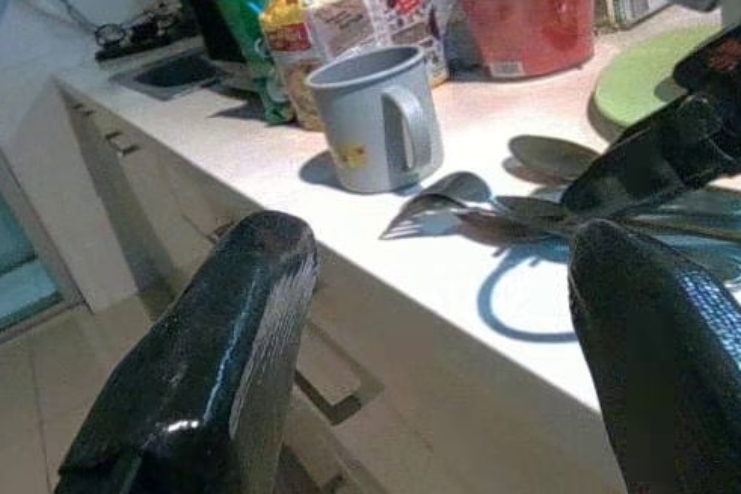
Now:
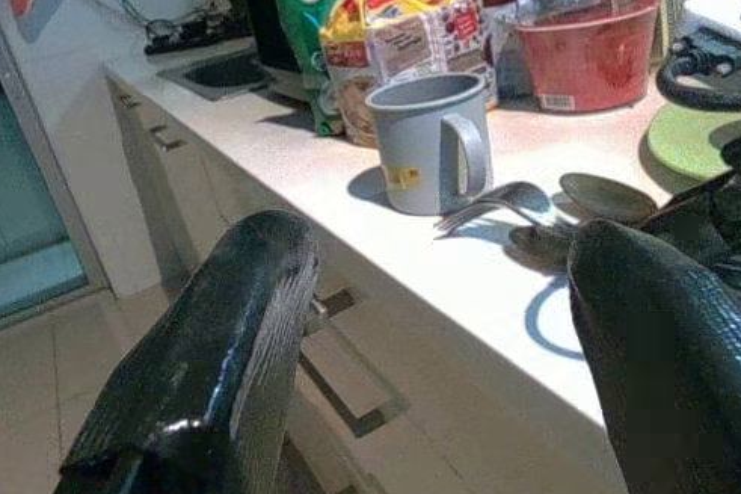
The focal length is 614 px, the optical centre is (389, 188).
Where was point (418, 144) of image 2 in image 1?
[361, 120]
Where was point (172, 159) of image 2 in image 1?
[132, 164]
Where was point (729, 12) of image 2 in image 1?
moved
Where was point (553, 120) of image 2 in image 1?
[502, 87]
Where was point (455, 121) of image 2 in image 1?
[395, 93]
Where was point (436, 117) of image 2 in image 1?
[377, 90]
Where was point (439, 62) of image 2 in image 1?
[384, 38]
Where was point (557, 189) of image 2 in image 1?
[506, 154]
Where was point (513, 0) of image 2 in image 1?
out of view
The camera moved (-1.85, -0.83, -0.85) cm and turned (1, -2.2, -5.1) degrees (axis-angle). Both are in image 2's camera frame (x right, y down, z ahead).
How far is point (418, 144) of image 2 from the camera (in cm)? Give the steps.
In image 1: (361, 120)
Lens distortion: small
Without the rotation = (361, 120) rotated by (-1, 2.2, 5.1) degrees = (390, 130)
Disparity in x = 390 - 418 = -28 px
Pixels from centre = 390 - 389 = 1 px
Depth = (focal length * move right - pixels from centre * move ahead) / disparity = (614 * (-1.85) - 1 * (-0.85)) / (-28) = (-1135.9 - (-0.85)) / (-28) = -1135.05 / (-28) = 40.5 cm
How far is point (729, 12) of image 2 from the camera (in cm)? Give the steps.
In image 1: it moved, so can't triangulate
Depth ~ 22.7 cm
